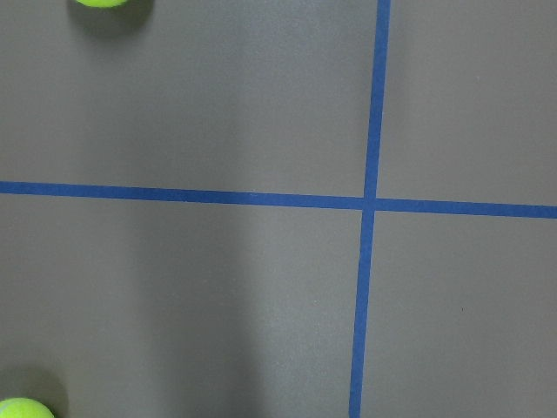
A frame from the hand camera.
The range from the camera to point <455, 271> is 33.2 centimeters.
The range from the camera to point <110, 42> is 31.8 centimeters.
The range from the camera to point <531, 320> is 33.7 centimeters.
